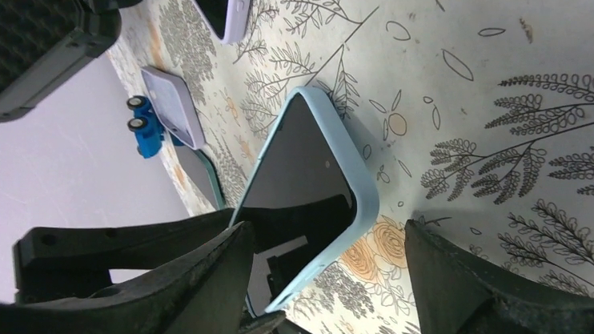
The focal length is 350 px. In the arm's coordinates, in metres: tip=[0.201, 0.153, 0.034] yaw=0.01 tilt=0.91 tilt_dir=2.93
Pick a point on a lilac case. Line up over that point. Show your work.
Lilac case: at (236, 22)
Spot straight below the gripper: (328, 227)
Offset right in the image ~ -0.102 m
Offset up in the image ~ 0.059 m
Image right, in the arm's axes = (cos(yaw), sin(yaw)) = (cos(0.01), sin(0.01)) = (1.000, 0.010)
Image up, in the arm's axes = (-sin(yaw), cos(yaw)) = (-0.010, 1.000)
Move = offset right * image right + offset up * image up = -0.102 * (1.000, 0.010) + 0.059 * (-0.010, 1.000) = (-0.103, 0.058) m
New position = tip + move = (0.201, 0.153) + (-0.103, 0.058) = (0.098, 0.211) m
Distance to move = sqrt((-0.103)**2 + 0.058**2) = 0.118 m
Lined up already (within 0.02 m)? 0.118 >= 0.02, so no
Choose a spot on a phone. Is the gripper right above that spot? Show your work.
Phone: at (309, 201)
Spot straight below the gripper: (328, 227)
Offset right in the image ~ -0.017 m
Offset up in the image ~ 0.001 m
Image right, in the arm's axes = (cos(yaw), sin(yaw)) = (cos(0.01), sin(0.01)) = (1.000, 0.010)
Image up, in the arm's axes = (-sin(yaw), cos(yaw)) = (-0.010, 1.000)
Move = offset right * image right + offset up * image up = -0.017 * (1.000, 0.010) + 0.001 * (-0.010, 1.000) = (-0.017, 0.001) m
New position = tip + move = (0.201, 0.153) + (-0.017, 0.001) = (0.184, 0.154) m
Distance to move = sqrt((-0.017)**2 + 0.001**2) = 0.017 m
Lined up (within 0.02 m)? 0.017 < 0.02, so yes
